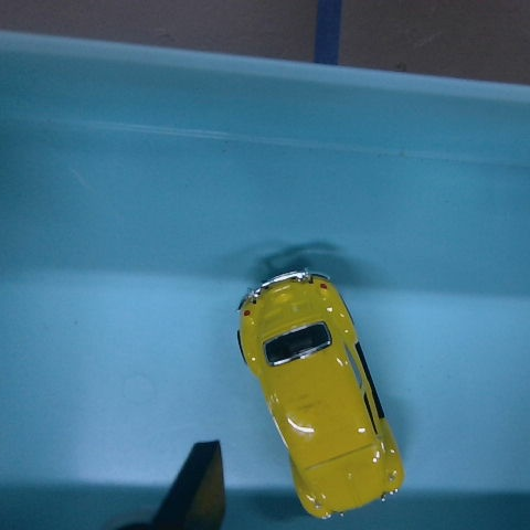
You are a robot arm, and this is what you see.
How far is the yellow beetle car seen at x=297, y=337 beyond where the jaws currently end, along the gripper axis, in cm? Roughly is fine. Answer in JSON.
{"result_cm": 4}
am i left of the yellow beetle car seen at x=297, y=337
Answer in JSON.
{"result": false}
